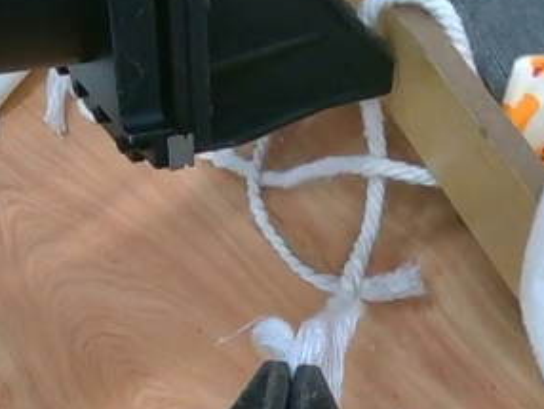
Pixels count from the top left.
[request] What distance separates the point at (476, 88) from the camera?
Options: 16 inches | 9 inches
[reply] 9 inches
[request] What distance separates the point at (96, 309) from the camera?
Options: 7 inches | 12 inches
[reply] 12 inches
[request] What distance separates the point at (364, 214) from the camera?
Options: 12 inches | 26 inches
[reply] 12 inches
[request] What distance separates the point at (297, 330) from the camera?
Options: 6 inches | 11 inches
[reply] 11 inches
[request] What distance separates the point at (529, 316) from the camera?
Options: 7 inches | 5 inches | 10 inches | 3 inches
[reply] 7 inches
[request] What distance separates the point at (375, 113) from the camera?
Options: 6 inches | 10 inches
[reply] 10 inches
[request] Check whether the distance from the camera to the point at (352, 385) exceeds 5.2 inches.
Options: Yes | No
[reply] Yes
